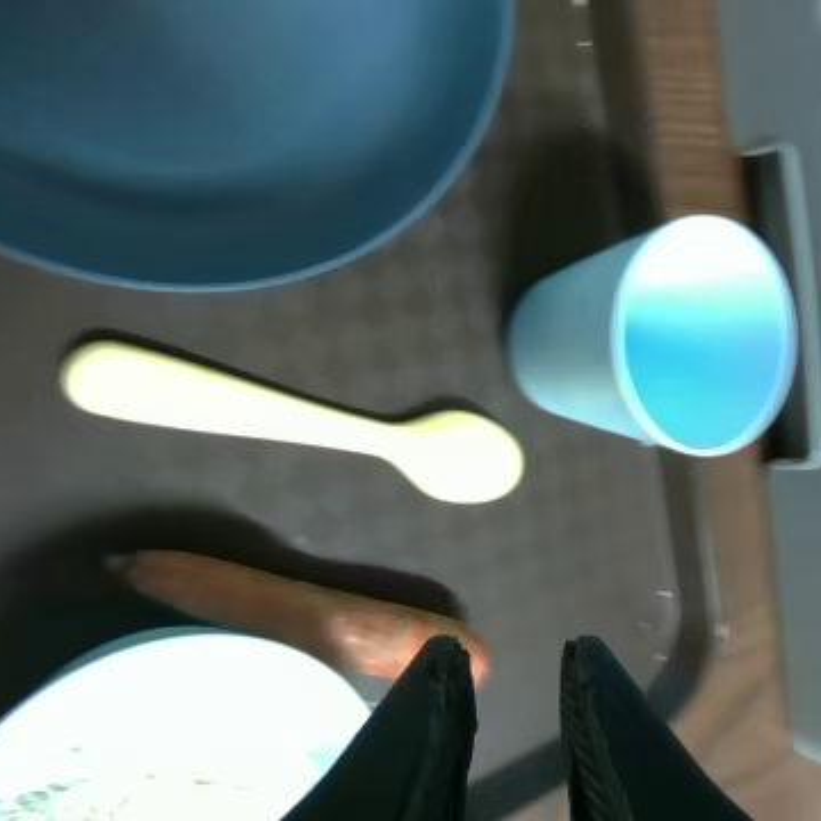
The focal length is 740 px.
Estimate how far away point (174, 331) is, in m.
0.23
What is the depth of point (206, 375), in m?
0.23
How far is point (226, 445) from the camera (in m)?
0.24
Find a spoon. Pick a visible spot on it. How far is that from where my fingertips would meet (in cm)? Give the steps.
Where the fingertips would meet: pixel (500, 674), depth ≈ 9.5 cm
Spoon: pixel (452, 452), depth ≈ 27.8 cm
Forward = object depth - fingertip depth = 27.8 - 9.5 = 18.3 cm
Right of the fingertips ≈ -2.0 cm
Down from the fingertips ≈ -1.8 cm
Distance = √(forward² + right² + down²) = √(18.3² + (-2.0)² + (-1.8)²) = 18.5 cm
